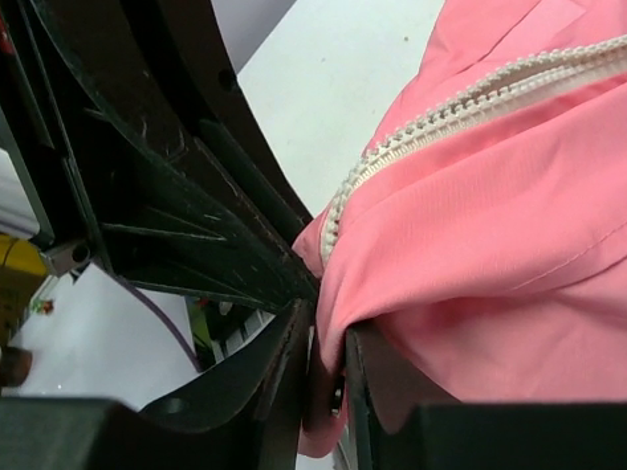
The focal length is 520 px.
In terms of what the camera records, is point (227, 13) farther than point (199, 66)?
Yes

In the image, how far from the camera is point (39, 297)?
98.5cm

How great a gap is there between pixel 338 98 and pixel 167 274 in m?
0.394

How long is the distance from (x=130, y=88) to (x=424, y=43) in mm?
385

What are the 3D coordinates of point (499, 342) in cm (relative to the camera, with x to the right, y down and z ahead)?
(7.2, 4.2, 19.6)

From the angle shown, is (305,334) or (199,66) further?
(199,66)

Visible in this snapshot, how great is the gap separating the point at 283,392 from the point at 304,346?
0.035m

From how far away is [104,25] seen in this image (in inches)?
5.85

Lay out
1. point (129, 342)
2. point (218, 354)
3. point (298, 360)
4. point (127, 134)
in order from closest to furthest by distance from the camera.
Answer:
1. point (298, 360)
2. point (127, 134)
3. point (218, 354)
4. point (129, 342)

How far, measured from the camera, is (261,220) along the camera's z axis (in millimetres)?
165

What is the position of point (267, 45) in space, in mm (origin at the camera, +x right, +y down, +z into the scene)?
(-62, -255, 712)

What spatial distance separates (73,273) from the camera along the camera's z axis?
906 millimetres

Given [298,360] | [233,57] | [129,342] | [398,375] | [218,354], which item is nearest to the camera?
[398,375]

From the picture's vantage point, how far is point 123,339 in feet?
2.217

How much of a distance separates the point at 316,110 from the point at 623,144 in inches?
15.55

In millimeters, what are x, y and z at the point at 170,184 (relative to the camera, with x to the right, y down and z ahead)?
(-46, -16, 170)

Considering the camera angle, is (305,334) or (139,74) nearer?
(305,334)

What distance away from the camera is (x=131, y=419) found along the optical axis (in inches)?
1.48

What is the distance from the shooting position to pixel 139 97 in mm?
155

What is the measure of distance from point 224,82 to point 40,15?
5.7cm

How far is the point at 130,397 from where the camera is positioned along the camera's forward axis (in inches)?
23.91

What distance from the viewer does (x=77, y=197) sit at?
0.599 ft

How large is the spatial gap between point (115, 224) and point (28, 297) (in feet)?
3.561
